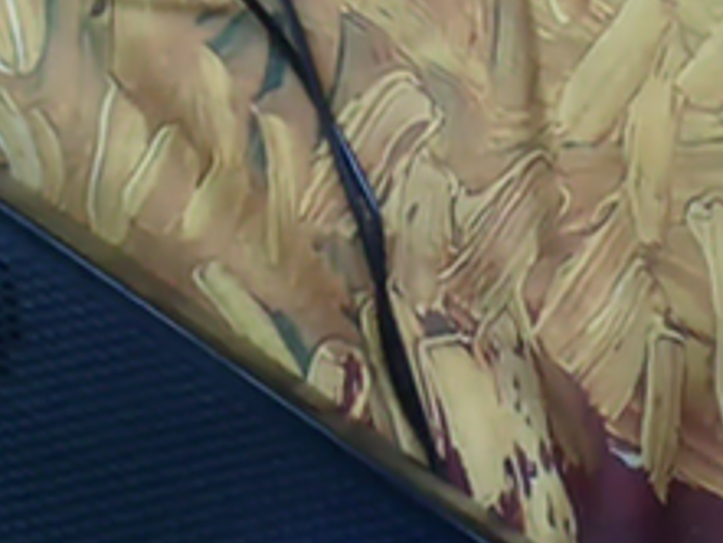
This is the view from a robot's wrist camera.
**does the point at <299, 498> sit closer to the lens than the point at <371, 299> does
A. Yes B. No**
A. Yes

